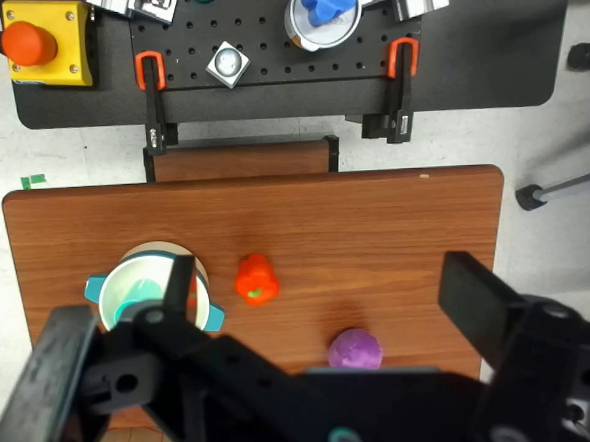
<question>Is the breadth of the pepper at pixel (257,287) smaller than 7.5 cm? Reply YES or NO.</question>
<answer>YES</answer>
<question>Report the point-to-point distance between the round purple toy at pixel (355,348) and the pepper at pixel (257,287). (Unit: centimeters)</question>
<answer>~15.5 cm</answer>
